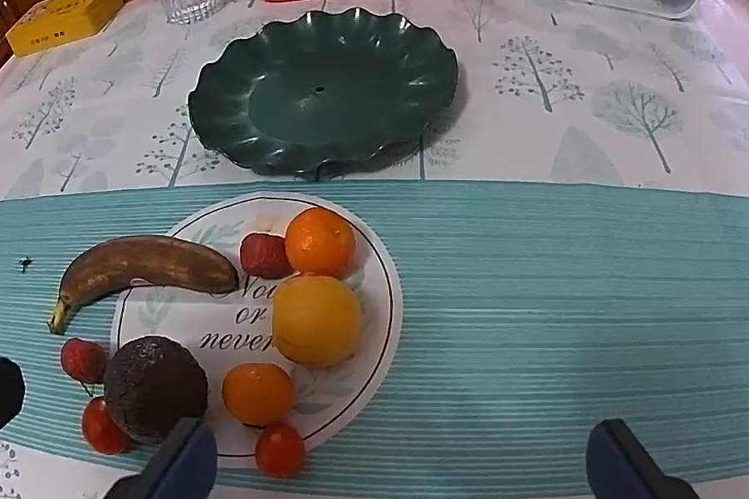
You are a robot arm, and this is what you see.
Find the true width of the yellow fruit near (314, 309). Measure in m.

It measures about 0.05 meters.

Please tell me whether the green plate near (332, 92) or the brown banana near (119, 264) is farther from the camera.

Farther: the green plate

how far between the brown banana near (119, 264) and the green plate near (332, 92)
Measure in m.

0.24 meters or so.

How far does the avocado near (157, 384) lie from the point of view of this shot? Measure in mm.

About 246 millimeters.

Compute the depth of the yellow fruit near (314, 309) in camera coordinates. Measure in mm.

I'd estimate 269 millimeters.

